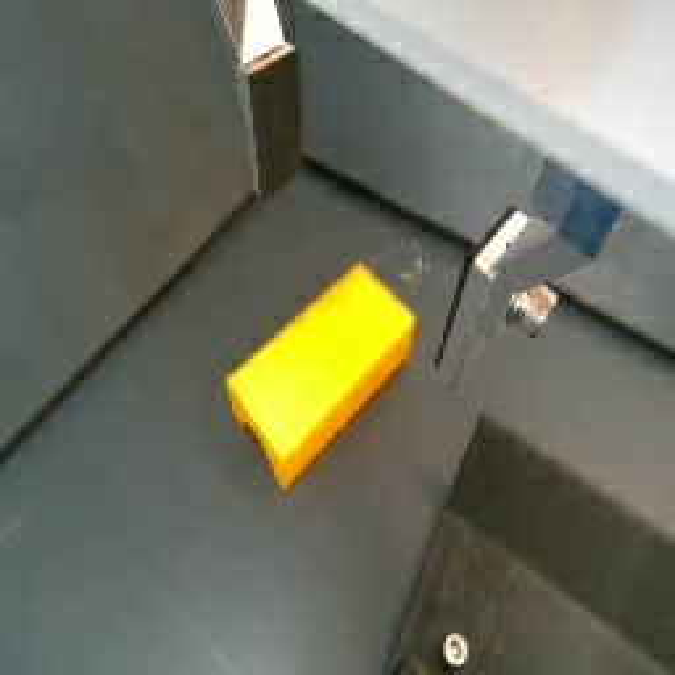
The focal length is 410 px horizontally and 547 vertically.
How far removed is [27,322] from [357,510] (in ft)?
0.645

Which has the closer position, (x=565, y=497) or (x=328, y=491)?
(x=565, y=497)

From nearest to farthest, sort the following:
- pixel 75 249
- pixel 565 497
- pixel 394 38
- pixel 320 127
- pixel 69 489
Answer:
pixel 394 38, pixel 565 497, pixel 69 489, pixel 75 249, pixel 320 127

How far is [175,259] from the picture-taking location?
0.282 meters

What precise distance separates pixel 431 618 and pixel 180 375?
0.171m

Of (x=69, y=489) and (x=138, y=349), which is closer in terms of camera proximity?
(x=69, y=489)

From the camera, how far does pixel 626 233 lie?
264mm

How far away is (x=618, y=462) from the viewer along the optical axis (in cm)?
23.0

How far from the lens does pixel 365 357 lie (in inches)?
8.91

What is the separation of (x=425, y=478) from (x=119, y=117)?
0.825 ft

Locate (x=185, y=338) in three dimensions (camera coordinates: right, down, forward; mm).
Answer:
(-92, -1, 265)

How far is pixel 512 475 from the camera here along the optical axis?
19.5cm

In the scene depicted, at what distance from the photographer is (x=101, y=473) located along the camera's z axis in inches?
8.70

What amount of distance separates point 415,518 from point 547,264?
0.480ft

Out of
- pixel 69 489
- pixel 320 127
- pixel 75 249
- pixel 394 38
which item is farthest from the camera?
pixel 320 127

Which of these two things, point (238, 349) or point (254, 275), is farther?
point (254, 275)

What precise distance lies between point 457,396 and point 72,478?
219mm

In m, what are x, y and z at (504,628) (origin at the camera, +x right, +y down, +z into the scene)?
(0.078, 0.097, 0.183)

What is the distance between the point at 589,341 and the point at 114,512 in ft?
0.973

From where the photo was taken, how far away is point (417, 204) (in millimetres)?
313

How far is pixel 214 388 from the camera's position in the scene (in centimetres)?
24.8

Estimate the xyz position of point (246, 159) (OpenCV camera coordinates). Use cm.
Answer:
(-6.5, -10.6, 32.2)

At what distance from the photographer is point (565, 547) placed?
0.188 metres
